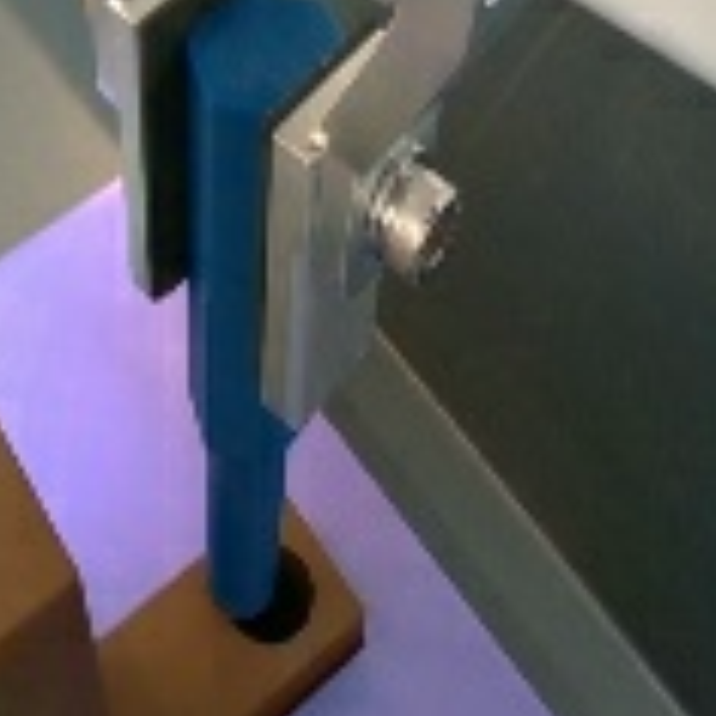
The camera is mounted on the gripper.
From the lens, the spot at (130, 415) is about 237 millimeters away.
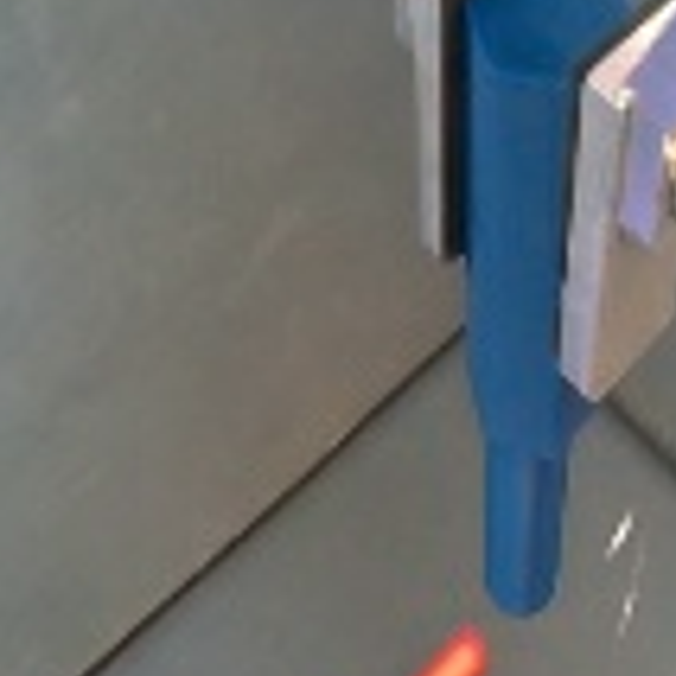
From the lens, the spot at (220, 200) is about 457 millimeters away.
